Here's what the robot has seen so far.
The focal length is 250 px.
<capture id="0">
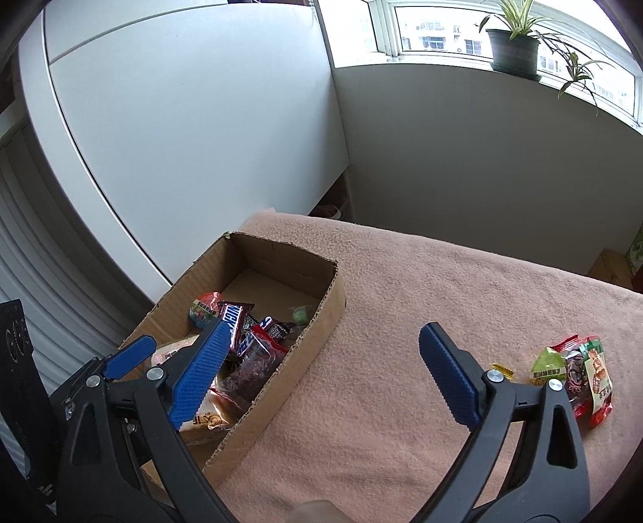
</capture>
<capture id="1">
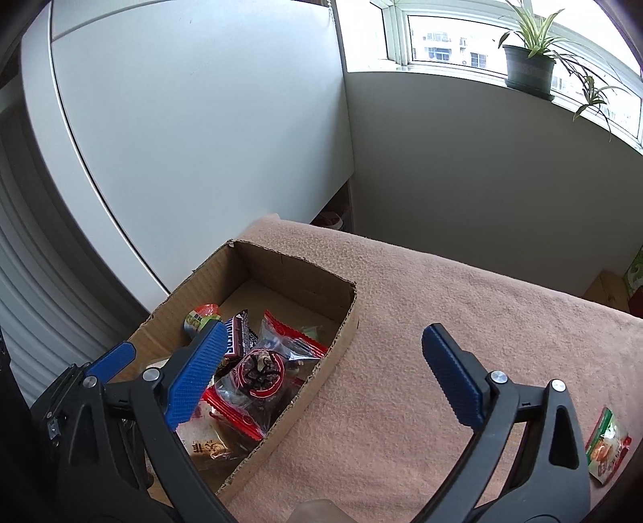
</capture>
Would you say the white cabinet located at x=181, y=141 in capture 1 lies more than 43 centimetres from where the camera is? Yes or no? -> no
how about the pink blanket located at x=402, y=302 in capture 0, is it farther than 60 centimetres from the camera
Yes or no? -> no
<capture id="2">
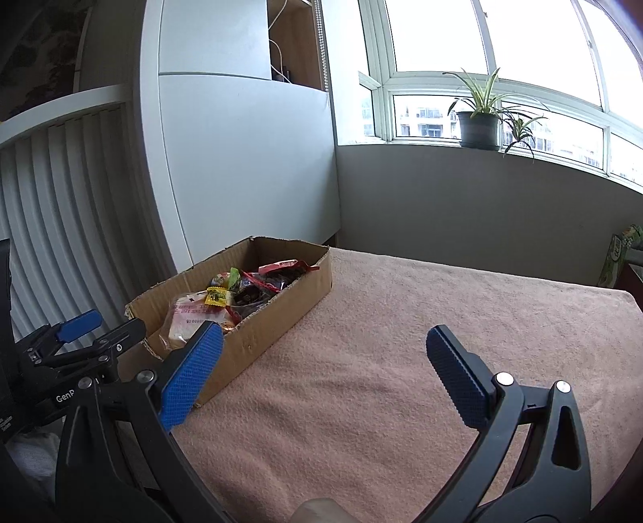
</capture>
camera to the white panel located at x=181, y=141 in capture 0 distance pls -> 27.5 centimetres
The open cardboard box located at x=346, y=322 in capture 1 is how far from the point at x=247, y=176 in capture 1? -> 30.0 centimetres
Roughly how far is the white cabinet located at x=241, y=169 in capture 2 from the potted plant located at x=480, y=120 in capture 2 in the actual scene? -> 68.0 centimetres
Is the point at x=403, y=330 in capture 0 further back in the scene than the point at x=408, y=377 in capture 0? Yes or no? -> yes
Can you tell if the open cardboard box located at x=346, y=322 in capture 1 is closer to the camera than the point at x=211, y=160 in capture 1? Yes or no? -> yes
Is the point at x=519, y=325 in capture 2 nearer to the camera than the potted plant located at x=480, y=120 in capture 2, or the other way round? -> the point at x=519, y=325 in capture 2
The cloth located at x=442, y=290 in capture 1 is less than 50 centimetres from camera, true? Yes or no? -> yes
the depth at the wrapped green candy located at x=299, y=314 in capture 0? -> 23.6 centimetres
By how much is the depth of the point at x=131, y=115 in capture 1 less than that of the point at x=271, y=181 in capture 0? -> 28.6 centimetres
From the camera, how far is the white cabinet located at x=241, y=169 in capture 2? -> 47.6 centimetres
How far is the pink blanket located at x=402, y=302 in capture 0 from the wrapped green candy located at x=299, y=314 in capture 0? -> 10.4 centimetres
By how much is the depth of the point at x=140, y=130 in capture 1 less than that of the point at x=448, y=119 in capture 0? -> 30.2 centimetres
